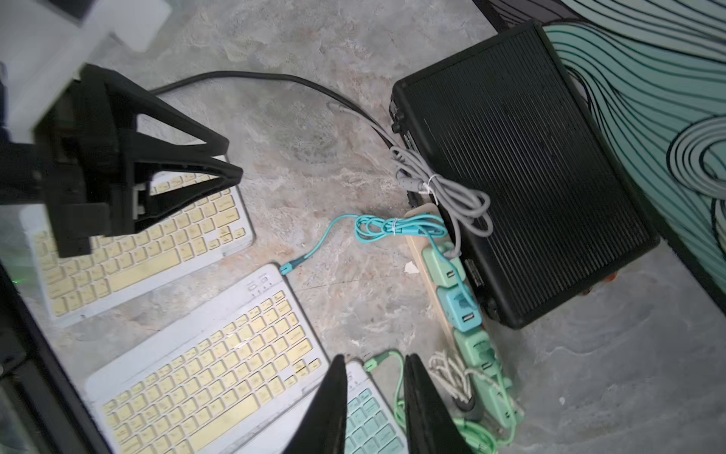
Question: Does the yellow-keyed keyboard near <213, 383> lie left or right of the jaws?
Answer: Left.

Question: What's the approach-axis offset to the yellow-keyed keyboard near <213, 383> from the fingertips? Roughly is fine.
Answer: 13 cm.

